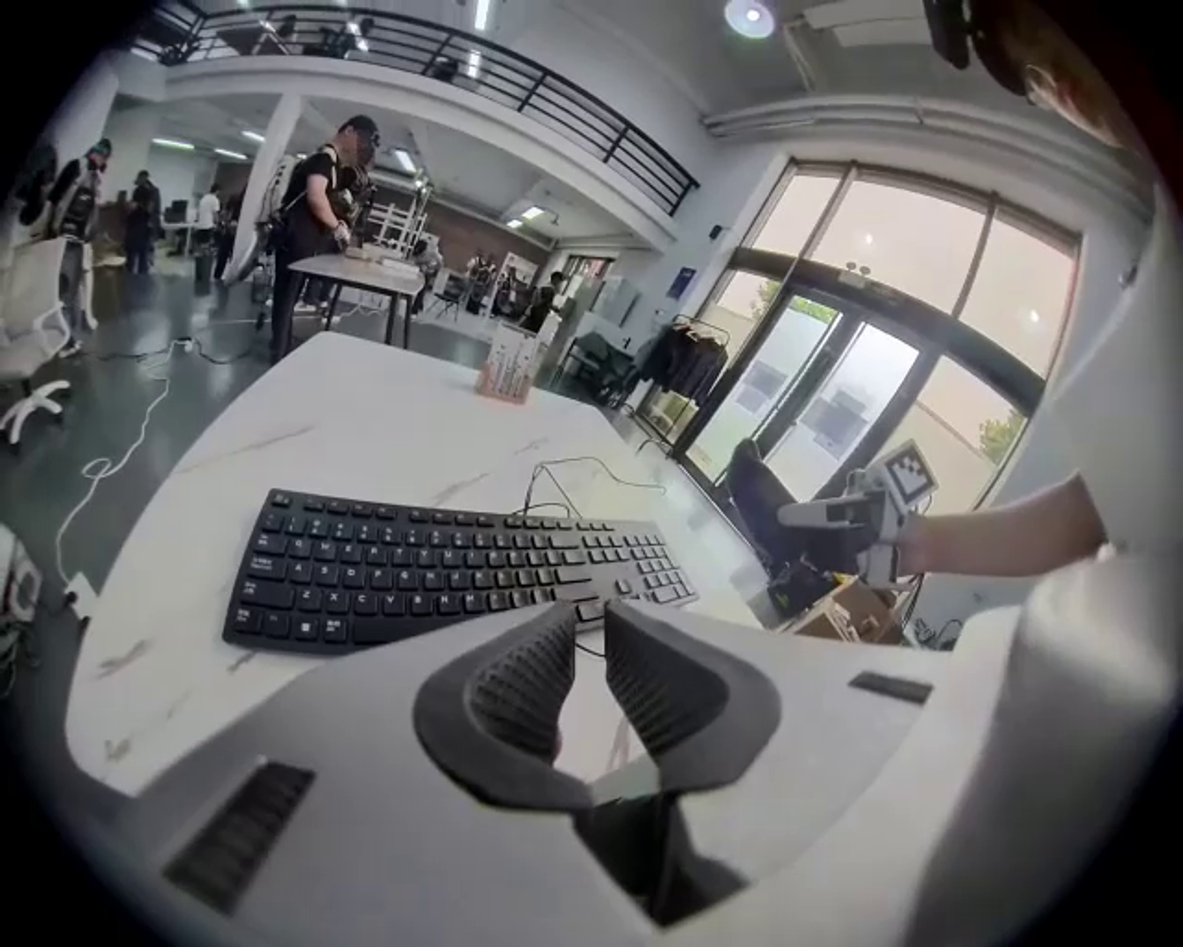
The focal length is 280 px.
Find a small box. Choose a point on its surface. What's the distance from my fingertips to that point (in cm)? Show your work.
Where the fingertips would meet: at (606, 592), depth ≈ 11.0 cm
Small box: at (503, 368), depth ≈ 50.7 cm
Ahead = object depth − fingertip depth = 50.7 − 11.0 = 39.7 cm
Right of the fingertips ≈ -16.8 cm
Down from the fingertips ≈ -23.8 cm
Distance = √(ahead² + right² + down²) = √(39.7² + (-16.8)² + (-23.8)²) = 49.2 cm
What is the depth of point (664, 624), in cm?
8.0
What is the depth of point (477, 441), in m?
0.376
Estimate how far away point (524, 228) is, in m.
4.741
